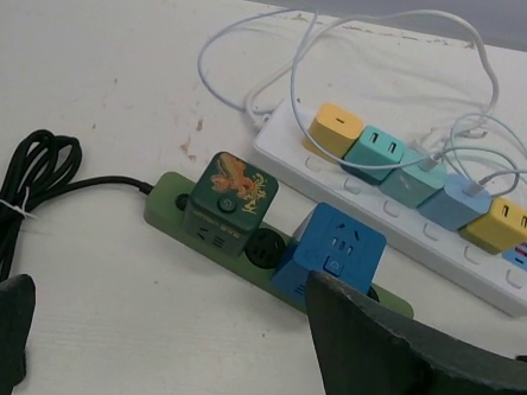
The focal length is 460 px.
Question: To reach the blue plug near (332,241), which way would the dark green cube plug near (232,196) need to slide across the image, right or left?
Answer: Right

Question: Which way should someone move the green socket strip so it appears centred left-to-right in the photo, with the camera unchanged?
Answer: Right

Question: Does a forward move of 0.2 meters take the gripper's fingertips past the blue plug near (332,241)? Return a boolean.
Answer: True

